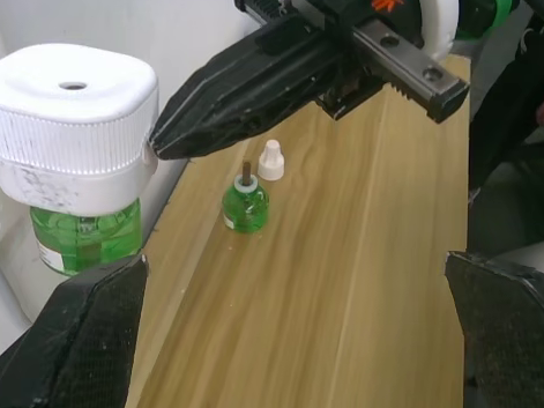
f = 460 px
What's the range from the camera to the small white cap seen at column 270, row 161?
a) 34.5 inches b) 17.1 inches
b) 17.1 inches
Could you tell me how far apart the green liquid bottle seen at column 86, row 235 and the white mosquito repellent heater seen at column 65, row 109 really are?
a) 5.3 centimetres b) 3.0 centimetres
a) 5.3 centimetres
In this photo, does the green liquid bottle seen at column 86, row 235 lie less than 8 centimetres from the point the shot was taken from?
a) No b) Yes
a) No
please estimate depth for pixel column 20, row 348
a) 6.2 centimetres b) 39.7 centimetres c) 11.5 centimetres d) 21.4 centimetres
a) 6.2 centimetres
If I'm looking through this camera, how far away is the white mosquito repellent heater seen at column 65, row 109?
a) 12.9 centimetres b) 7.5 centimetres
a) 12.9 centimetres
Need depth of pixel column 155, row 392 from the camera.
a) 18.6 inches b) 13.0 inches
b) 13.0 inches
